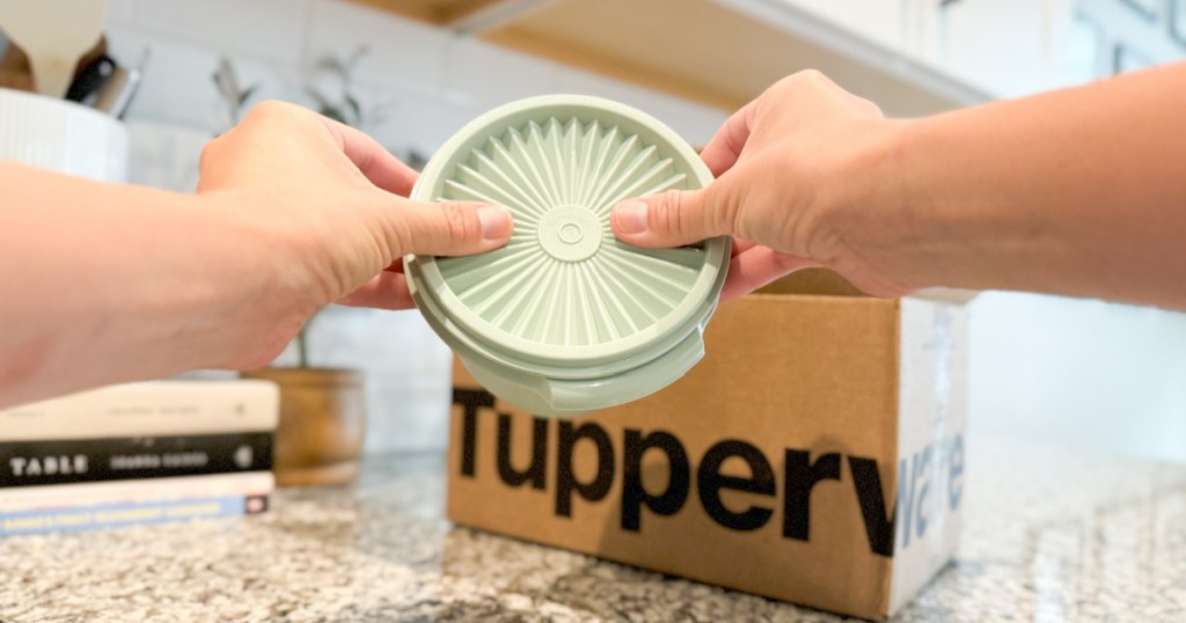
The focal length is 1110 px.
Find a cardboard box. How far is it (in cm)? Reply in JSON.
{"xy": [751, 454], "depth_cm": 61.5}
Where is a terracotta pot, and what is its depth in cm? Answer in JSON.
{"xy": [316, 425], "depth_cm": 84.0}
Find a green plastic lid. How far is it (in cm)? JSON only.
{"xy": [566, 256], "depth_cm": 52.9}
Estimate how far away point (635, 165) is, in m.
0.551
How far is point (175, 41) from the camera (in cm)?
89.4
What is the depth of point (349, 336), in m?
1.018
